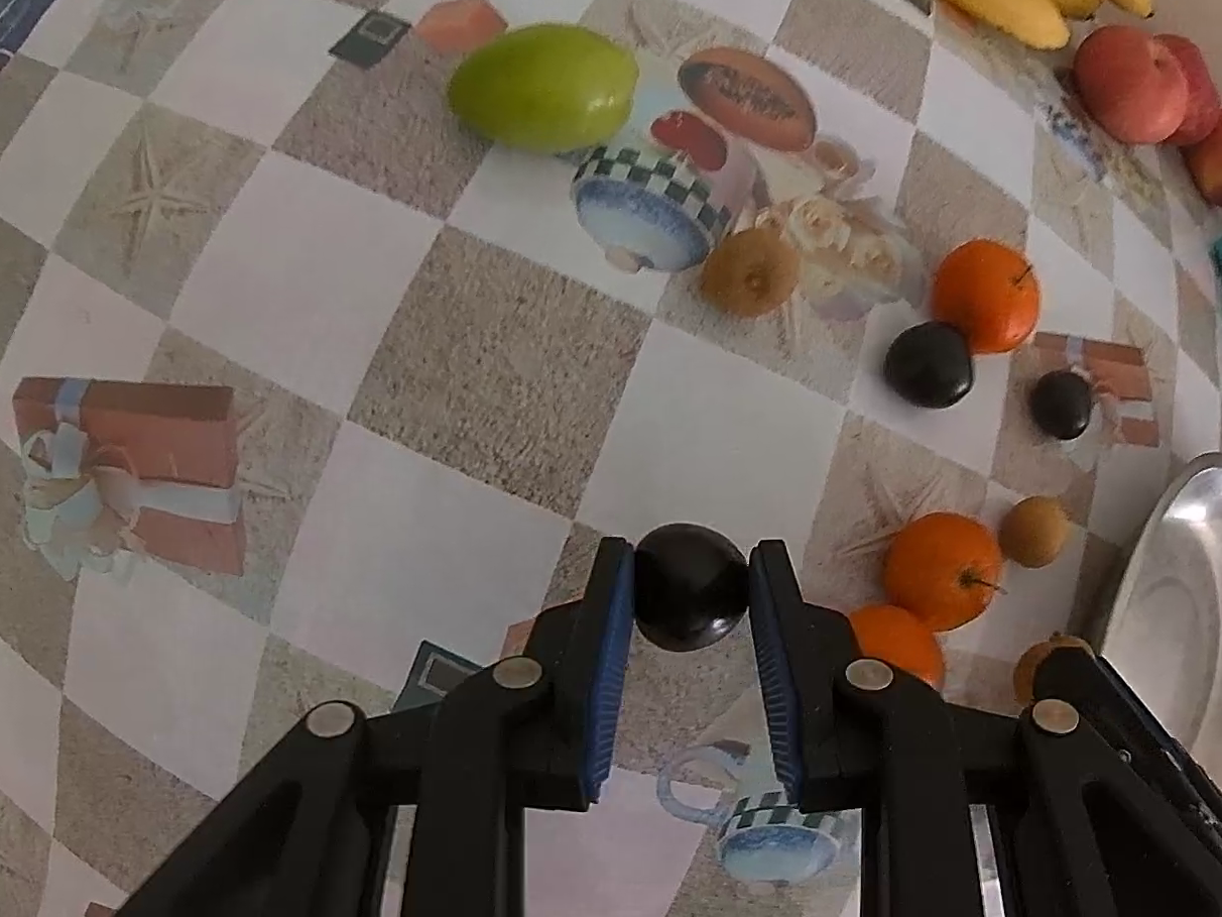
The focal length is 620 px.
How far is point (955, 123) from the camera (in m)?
0.232
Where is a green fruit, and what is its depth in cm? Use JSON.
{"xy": [547, 89], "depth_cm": 14.7}
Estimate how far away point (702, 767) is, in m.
0.155
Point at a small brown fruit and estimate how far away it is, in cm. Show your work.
Location: (749, 276)
Opposite edges: (718, 308), (785, 240)
Size in the image = √((785 − 718)² + (308 − 240)²) = 95 px
Actual size ≈ 2.7 cm
Distance = focal length × actual size / size in the image = 620 × 2.7 / 95 = 17.6 cm
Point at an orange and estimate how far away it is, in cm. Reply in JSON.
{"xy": [984, 290], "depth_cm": 18.4}
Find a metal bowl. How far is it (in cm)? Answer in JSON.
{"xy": [1191, 622], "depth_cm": 24.0}
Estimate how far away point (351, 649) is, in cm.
13.4
